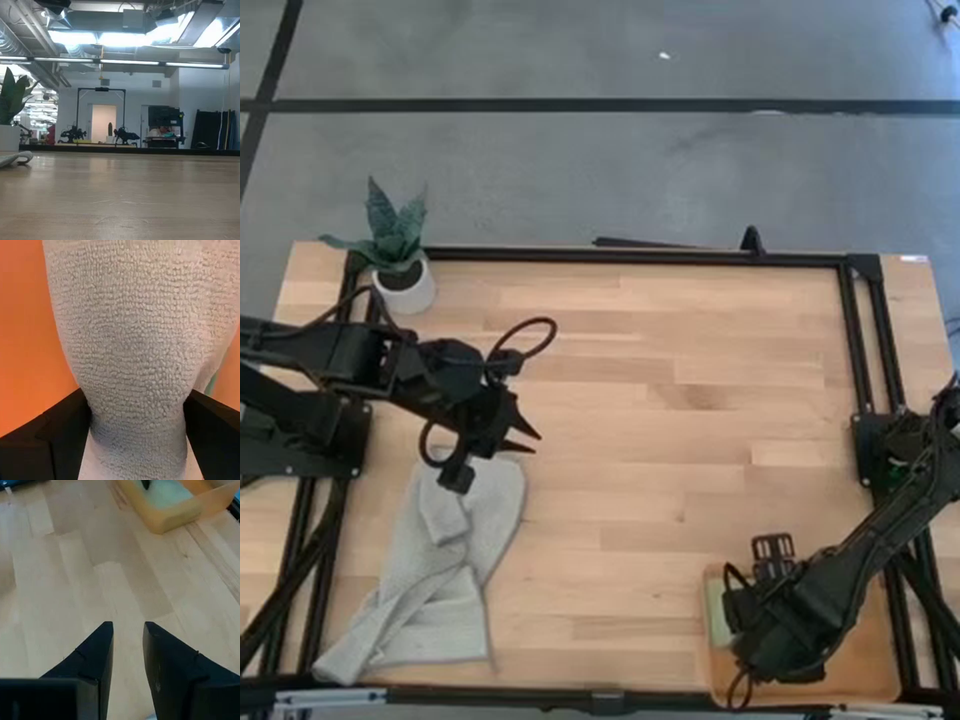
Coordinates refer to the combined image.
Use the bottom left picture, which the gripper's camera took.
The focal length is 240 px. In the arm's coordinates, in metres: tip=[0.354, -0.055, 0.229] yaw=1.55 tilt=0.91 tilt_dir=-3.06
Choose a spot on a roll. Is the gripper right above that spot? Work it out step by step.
Roll: pixel (168, 494)
Spot straight below the gripper: (140, 700)
Error right in the picture ≈ 0.072 m
Error up in the picture ≈ 0.318 m
Picture right, in the arm's axes = (cos(yaw), sin(yaw)) = (cos(1.55), sin(1.55)) = (0.021, 1.000)
Picture up, in the arm's axes = (-sin(yaw), cos(yaw)) = (-1.000, 0.021)
Move = error right · picture right + error up · picture up = 0.072 · (0.021, 1.000) + 0.318 · (-1.000, 0.021) = (-0.316, 0.079) m
Goal = tip + move = (0.354, -0.055) + (-0.316, 0.079) = (0.038, 0.024) m
Distance to move = √((-0.316)² + 0.079²) = 0.326 m
Lined up (within 0.02 m)? 0.326 ≥ 0.02, so no
